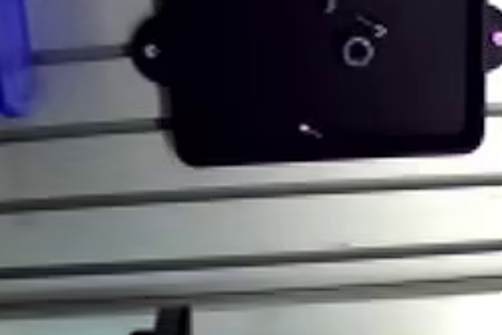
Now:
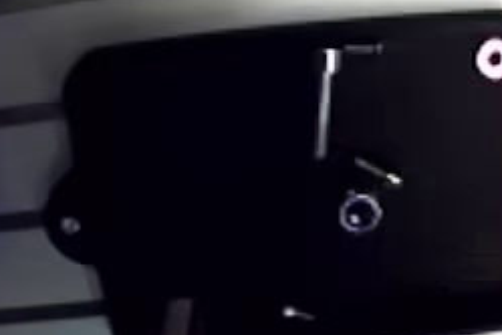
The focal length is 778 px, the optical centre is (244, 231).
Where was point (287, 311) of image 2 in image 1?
[302, 127]
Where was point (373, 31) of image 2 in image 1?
out of view
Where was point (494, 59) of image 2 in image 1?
out of view
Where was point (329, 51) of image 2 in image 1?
out of view
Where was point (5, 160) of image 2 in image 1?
[107, 5]
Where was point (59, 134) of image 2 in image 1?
out of view
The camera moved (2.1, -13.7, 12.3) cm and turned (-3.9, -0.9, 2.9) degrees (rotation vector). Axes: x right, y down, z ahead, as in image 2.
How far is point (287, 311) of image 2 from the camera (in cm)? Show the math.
In image 1: (302, 127)
Lens distortion: small
Without the rotation = (302, 127) rotated by (3.9, 0.9, -2.9) degrees = (308, 69)
Parallax in y = 69 - 311 = -242 px
Pixels from centre = 69 - 231 = -162 px
Depth = (focal length * move down - pixels from centre * move ahead) / parallax = (778 * (-13.7) - (-162) * 12.3) / (-242) = (-10658.6 - (-1992.6)) / (-242) = -8666 / (-242) = 35.8 cm
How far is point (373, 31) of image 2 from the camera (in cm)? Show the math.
In image 1: out of view, so can't triangulate
Depth: about 30.6 cm
